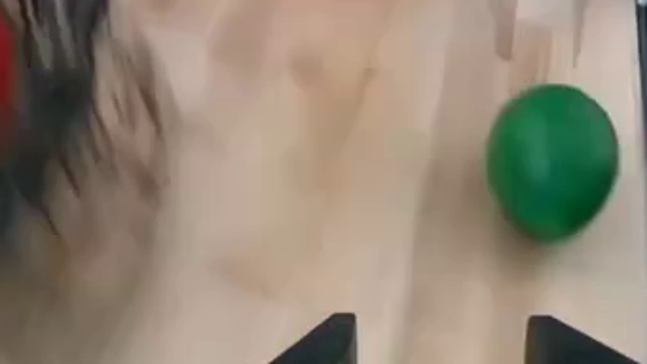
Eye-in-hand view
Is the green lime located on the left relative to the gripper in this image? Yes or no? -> no
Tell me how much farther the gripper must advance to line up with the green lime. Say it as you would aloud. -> twenty centimetres
